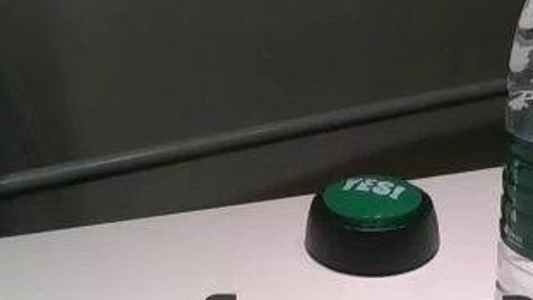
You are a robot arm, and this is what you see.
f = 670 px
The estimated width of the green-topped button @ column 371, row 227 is 79 millimetres.
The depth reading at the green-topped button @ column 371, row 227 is 393 millimetres.
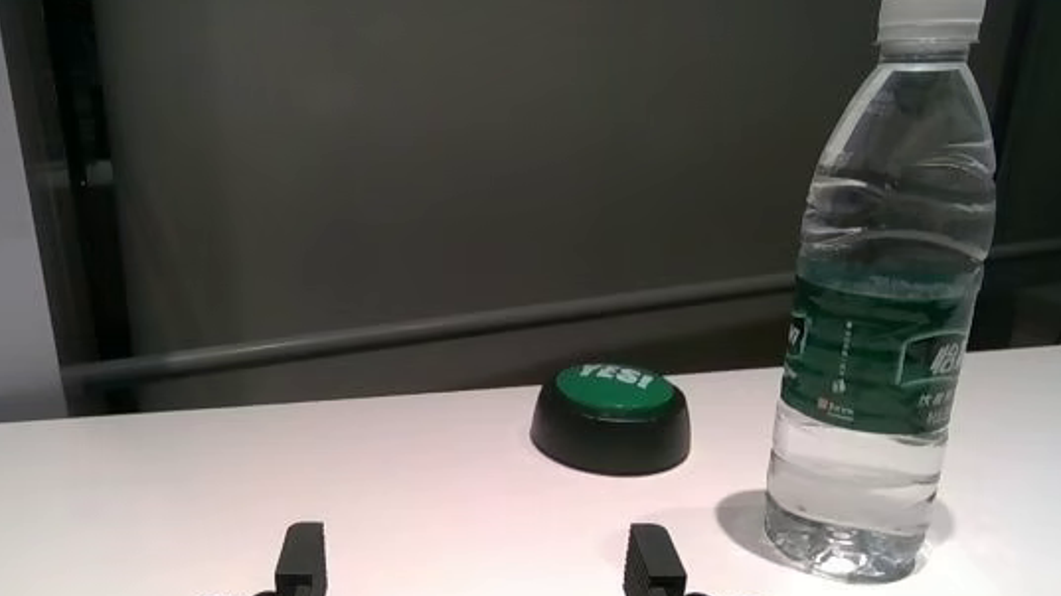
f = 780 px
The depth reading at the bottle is 265 millimetres.
